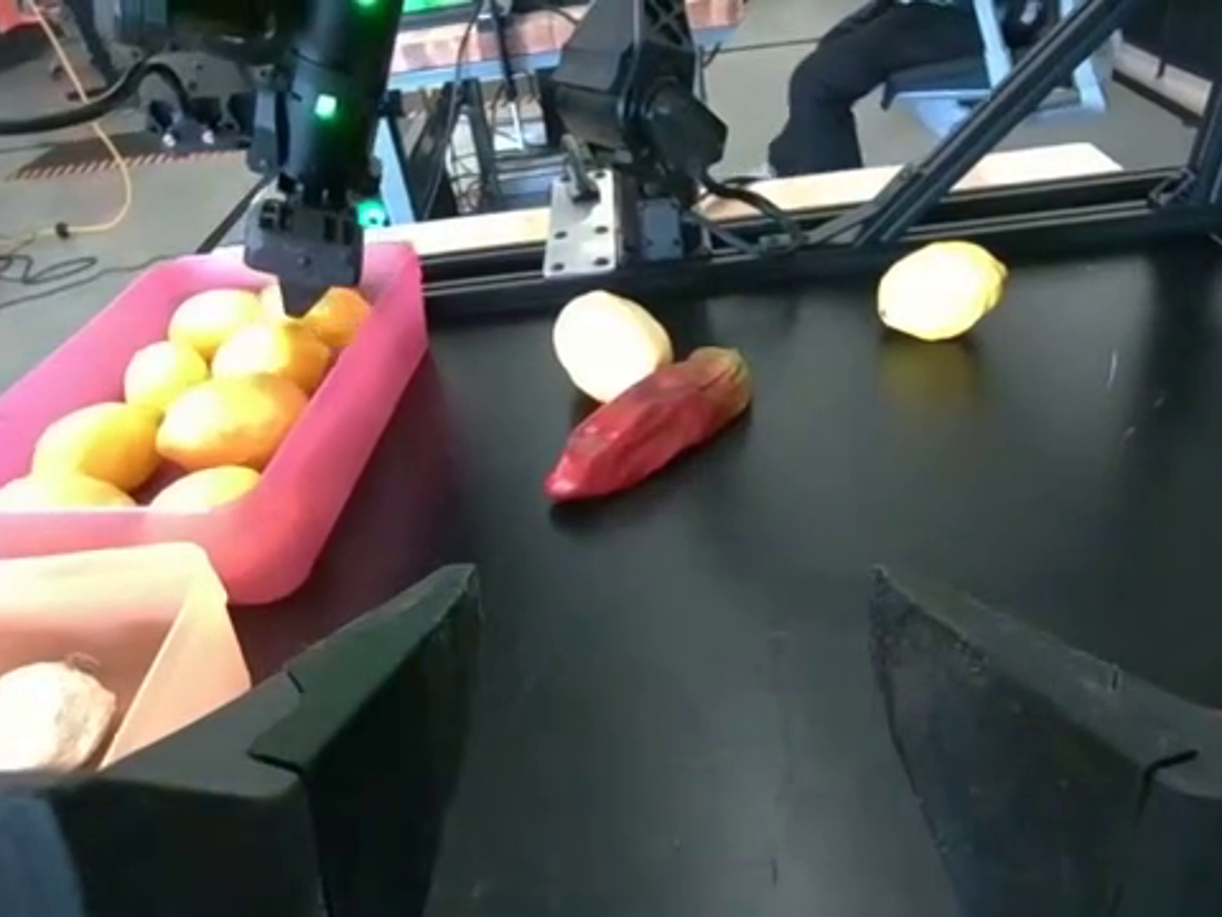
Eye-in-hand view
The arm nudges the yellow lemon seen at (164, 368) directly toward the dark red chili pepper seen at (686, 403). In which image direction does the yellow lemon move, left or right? right
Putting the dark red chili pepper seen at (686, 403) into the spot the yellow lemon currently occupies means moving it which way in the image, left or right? left
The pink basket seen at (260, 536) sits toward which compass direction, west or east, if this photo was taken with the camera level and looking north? west
